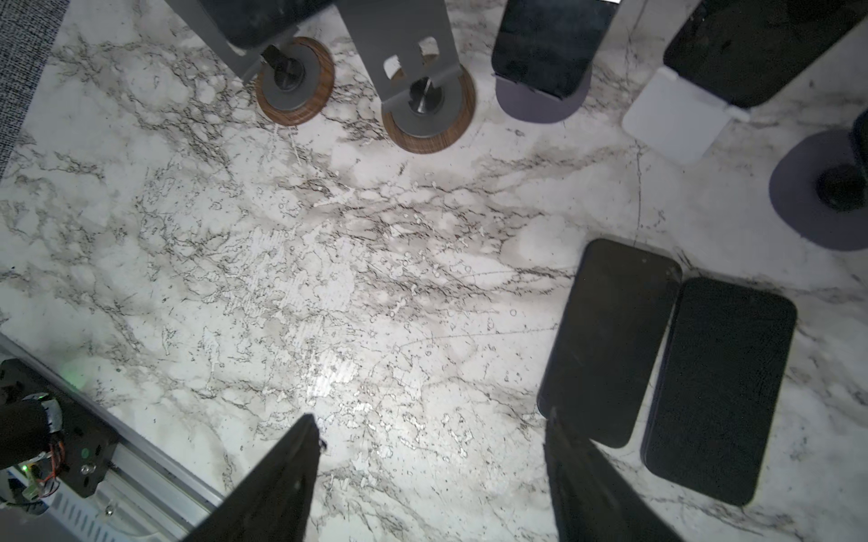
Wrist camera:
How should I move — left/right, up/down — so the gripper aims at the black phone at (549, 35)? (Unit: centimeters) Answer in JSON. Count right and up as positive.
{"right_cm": 9.3, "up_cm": 12.3}

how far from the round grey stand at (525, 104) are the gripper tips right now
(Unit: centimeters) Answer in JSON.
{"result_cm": 28.1}

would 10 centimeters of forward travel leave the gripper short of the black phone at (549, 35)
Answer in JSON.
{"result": true}

